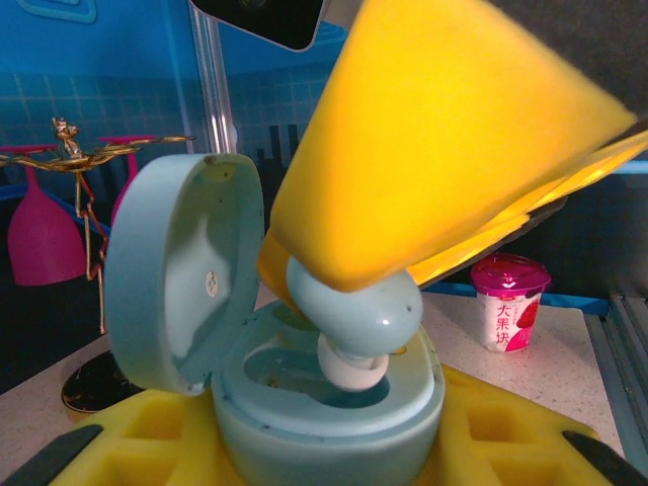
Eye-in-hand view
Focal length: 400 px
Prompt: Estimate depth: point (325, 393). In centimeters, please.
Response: 6.1 centimeters

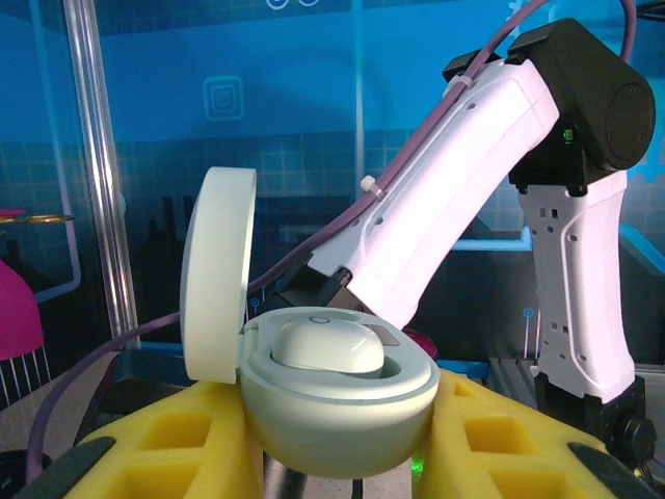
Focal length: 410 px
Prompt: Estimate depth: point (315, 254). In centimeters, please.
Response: 25.7 centimeters

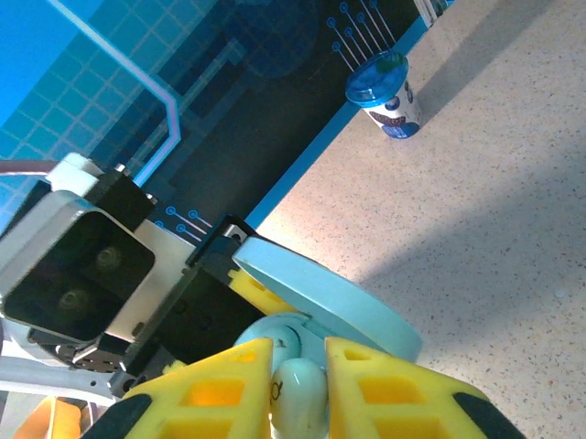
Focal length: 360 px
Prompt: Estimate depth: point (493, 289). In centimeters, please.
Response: 36.0 centimeters

